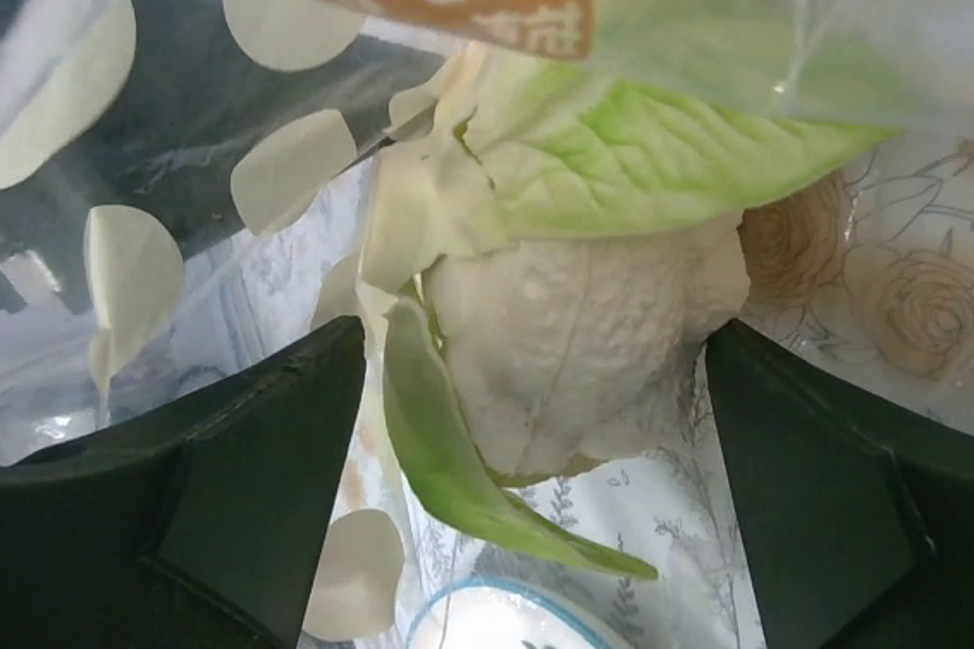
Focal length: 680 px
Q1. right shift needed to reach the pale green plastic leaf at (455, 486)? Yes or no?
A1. no

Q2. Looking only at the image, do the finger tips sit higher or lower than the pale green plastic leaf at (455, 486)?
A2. higher

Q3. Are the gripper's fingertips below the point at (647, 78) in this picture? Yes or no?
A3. yes

